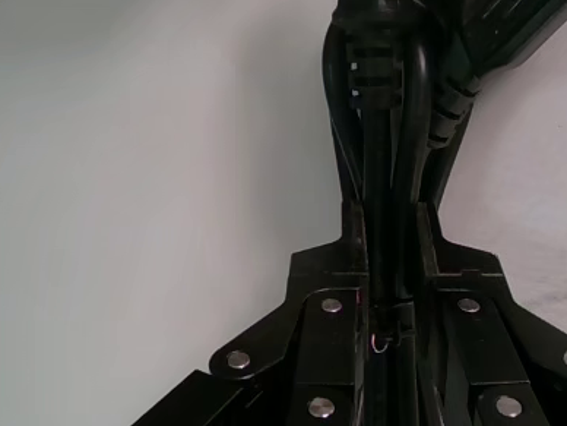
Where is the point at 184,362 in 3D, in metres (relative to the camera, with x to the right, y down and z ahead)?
(-0.037, 0.057, 0.248)

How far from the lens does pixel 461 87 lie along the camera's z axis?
14.1 centimetres

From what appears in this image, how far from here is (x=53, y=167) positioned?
254mm

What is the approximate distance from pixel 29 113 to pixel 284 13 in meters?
0.12

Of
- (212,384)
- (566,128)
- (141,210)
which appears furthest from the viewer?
(141,210)

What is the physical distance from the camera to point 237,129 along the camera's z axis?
210 millimetres

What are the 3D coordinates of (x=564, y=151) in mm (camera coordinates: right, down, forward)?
(74, -16, 160)

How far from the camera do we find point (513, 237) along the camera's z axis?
0.564 ft

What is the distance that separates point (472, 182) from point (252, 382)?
3.87 inches

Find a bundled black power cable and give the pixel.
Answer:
[387,103]

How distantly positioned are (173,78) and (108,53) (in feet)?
0.09

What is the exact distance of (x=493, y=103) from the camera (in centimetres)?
16.5

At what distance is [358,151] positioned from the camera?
0.15 m

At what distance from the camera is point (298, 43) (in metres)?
0.19

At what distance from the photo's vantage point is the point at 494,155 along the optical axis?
16.9 cm

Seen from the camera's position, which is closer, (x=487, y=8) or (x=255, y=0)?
(x=487, y=8)

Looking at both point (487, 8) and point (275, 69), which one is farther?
point (275, 69)
